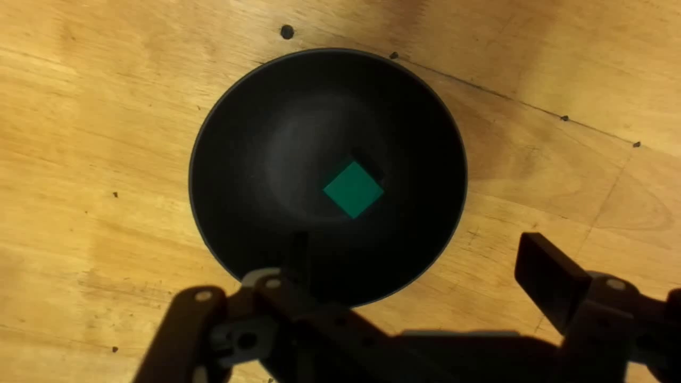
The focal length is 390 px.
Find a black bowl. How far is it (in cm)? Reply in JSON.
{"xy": [330, 109], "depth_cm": 28.3}
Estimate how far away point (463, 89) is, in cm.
29.2
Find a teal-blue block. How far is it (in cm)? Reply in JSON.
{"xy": [353, 189], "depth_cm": 27.8}
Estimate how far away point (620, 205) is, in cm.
33.0
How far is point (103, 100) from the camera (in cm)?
27.9
